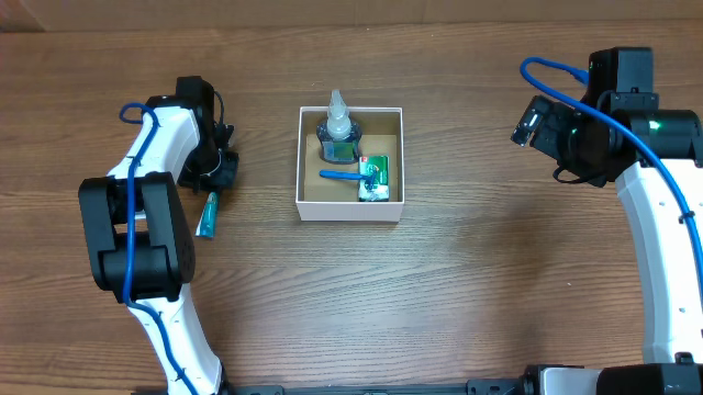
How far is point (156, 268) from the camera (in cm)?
52.2
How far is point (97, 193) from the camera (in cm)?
50.8
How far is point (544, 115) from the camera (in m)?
0.66
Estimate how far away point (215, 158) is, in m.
0.82
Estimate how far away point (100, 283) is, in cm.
52.5
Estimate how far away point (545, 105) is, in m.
0.66
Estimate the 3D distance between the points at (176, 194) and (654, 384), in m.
0.47
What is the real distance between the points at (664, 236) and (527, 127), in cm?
26.7
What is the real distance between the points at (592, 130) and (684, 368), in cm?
23.6
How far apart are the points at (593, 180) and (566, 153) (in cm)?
7.0
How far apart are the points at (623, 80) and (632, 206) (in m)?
0.14
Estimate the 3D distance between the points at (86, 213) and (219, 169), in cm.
34.4
